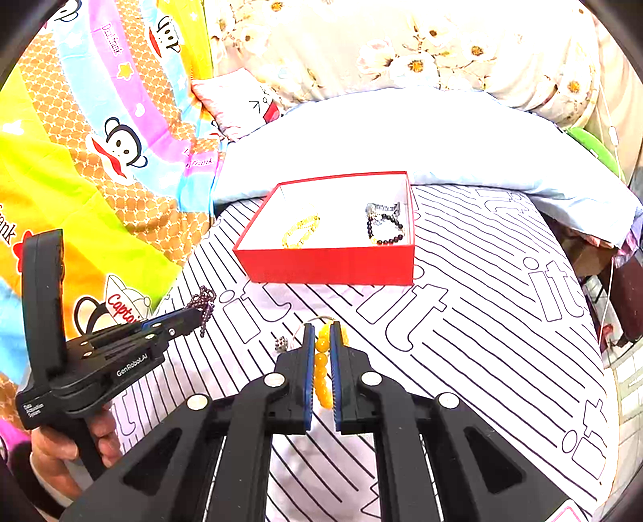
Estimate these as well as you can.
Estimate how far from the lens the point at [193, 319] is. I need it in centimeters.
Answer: 19.1
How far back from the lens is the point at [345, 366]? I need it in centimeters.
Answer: 8.0
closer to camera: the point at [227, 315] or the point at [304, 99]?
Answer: point at [227, 315]
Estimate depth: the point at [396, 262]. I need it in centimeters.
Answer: 26.6
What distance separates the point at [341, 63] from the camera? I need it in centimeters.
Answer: 82.7
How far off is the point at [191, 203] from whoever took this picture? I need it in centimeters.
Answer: 54.0
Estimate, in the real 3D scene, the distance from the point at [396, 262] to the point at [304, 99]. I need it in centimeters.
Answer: 113.7
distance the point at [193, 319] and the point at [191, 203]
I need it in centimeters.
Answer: 45.8
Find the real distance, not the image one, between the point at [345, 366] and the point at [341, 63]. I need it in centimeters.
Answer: 121.8
